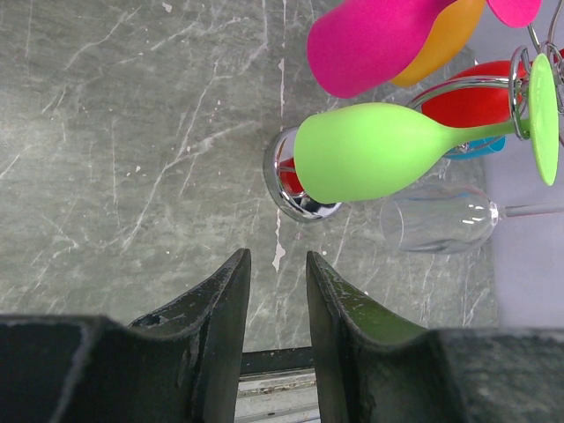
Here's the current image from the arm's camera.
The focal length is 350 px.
Tell me if pixel (503, 127) is beyond 0.1 m from the camera. Reply YES or NO.
YES

Along the viewing direction, how far away is pixel (34, 51)? (Unit: m)
Approximately 0.351 m

distance camera pixel (295, 390)
(Unit: m)
Approximately 0.460 m

what is distance of pixel (245, 270) to the camera
(Unit: m)
Approximately 0.128 m

Can you tell how much farther the camera is from pixel (115, 202) than from pixel (24, 404)? (Unit: m)
Approximately 0.344 m

